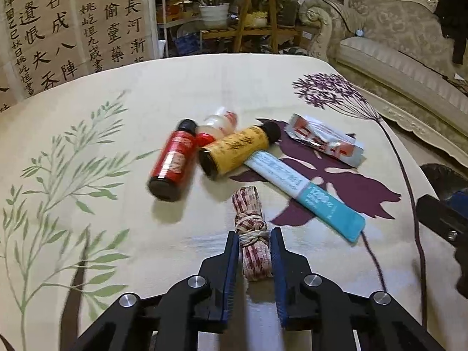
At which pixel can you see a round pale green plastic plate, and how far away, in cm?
not in frame
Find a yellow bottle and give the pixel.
(236,150)
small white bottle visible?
yes
